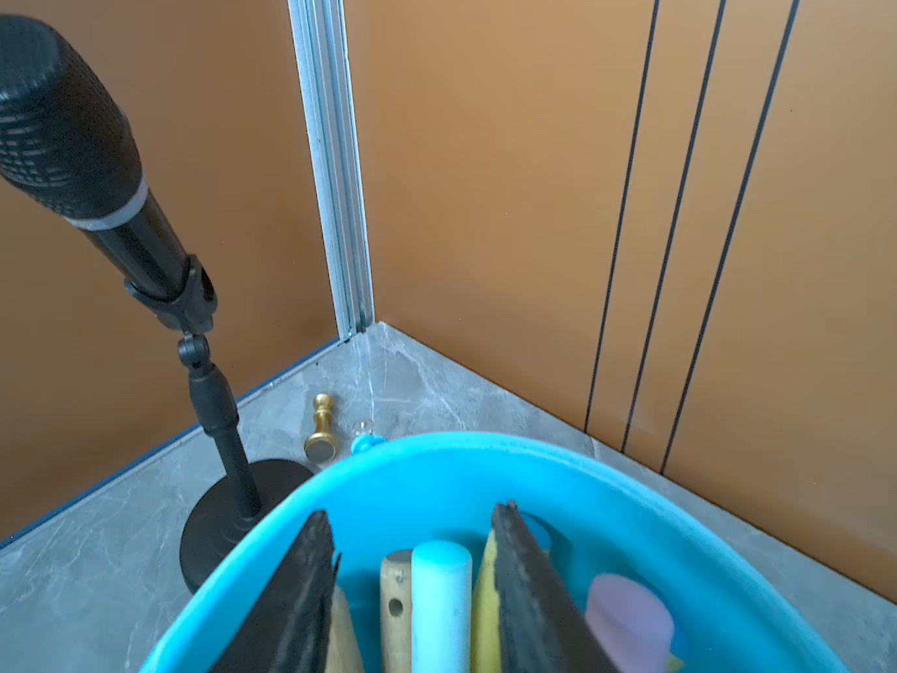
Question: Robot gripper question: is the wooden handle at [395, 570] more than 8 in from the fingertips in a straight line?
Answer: no

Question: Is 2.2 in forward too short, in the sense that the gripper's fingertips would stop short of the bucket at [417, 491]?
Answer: yes

